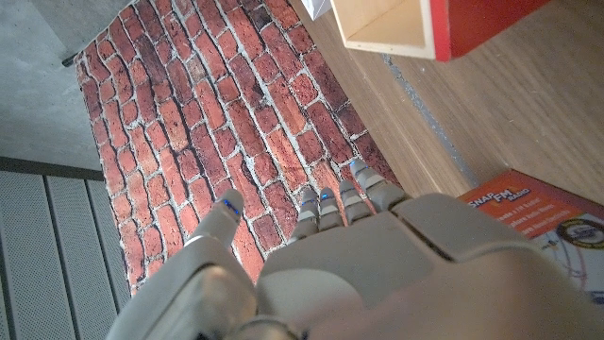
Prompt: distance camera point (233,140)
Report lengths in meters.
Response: 0.65 meters

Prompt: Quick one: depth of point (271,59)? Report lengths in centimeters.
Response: 67 centimeters

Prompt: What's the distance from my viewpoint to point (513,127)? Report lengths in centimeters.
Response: 18 centimeters

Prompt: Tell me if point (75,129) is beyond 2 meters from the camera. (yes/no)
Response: no

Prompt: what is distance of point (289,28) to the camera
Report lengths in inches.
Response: 26 inches

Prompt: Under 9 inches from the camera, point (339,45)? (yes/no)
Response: no

